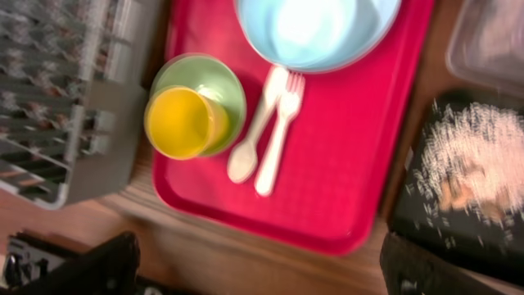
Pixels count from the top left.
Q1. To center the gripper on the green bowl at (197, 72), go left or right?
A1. That's left.

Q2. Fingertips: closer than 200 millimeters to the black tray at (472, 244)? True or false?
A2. False.

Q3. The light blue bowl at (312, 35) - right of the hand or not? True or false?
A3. True.

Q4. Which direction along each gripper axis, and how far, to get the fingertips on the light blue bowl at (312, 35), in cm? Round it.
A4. Move 6 centimeters right, 6 centimeters up and 28 centimeters forward.

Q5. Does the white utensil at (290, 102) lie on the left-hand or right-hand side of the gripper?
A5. That's right.

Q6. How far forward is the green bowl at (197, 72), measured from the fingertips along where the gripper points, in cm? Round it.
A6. Around 27 centimeters forward.

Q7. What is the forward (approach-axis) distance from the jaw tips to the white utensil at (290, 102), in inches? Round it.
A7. About 10 inches along the axis.

